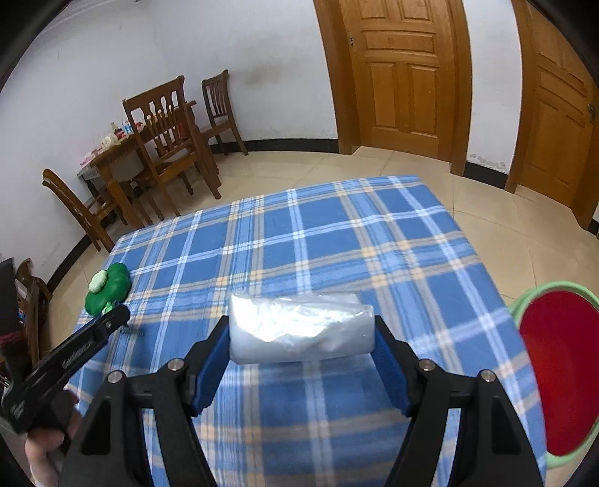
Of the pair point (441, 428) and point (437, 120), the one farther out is point (437, 120).
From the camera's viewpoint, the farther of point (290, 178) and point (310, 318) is point (290, 178).
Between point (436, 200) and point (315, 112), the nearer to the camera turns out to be point (436, 200).
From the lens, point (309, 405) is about 14 cm away.
